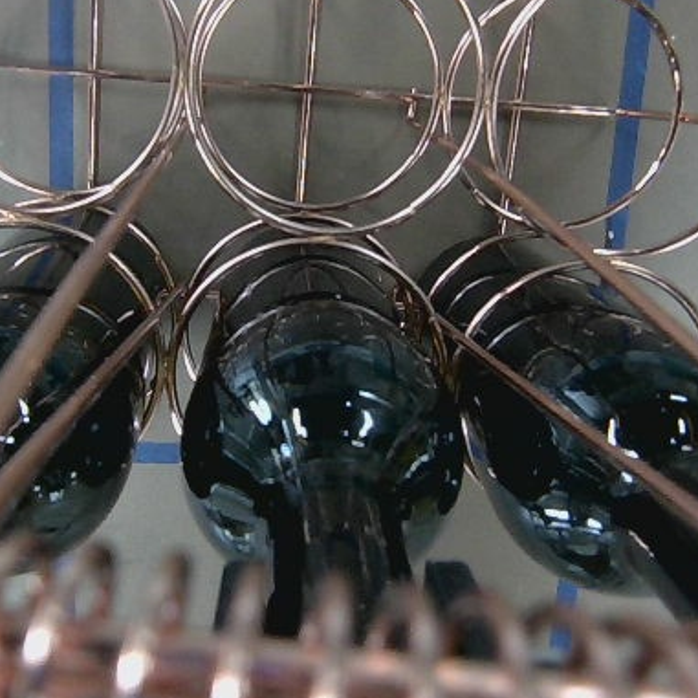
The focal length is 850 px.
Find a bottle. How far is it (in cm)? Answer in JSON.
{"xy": [365, 411], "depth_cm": 18.7}
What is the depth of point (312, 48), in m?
0.339
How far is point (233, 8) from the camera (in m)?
0.337
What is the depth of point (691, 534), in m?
0.175
